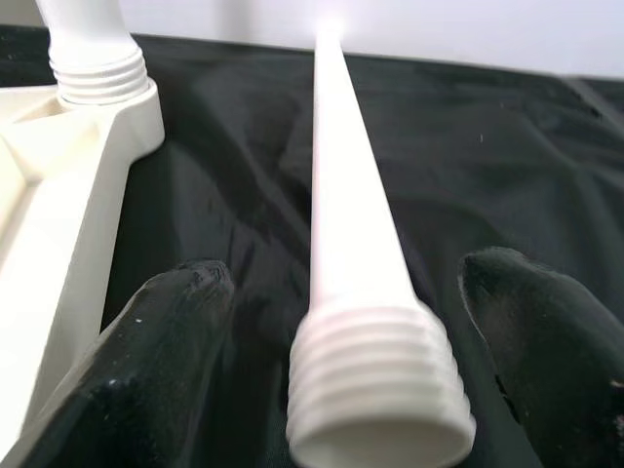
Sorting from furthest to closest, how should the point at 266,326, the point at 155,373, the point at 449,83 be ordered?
the point at 449,83
the point at 266,326
the point at 155,373

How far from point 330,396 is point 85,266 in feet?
0.414

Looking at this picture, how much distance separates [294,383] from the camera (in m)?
0.105

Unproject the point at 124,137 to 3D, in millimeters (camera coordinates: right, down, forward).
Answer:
(-121, -58, 249)

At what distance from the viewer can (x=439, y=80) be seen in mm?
427

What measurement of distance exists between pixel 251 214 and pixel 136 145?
100 mm

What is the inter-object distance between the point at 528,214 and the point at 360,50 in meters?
0.311

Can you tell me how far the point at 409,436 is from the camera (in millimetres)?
94

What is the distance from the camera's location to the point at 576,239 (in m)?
0.237

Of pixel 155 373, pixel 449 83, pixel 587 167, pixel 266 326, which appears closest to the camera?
pixel 155 373

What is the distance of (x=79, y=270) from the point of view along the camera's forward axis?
0.158 m

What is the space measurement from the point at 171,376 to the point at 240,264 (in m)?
0.142

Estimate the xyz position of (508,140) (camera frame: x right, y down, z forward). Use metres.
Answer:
(0.166, -0.075, 0.329)

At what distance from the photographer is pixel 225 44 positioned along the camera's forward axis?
0.468 m

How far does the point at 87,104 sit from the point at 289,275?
0.171 metres

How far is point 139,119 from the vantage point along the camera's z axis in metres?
0.261

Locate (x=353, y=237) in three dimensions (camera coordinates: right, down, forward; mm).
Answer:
(15, 3, 138)

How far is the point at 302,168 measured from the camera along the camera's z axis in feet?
0.896

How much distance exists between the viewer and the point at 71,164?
0.818ft

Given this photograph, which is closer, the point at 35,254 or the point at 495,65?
the point at 35,254

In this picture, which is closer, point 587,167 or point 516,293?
point 516,293

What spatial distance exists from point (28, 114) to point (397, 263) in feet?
0.792
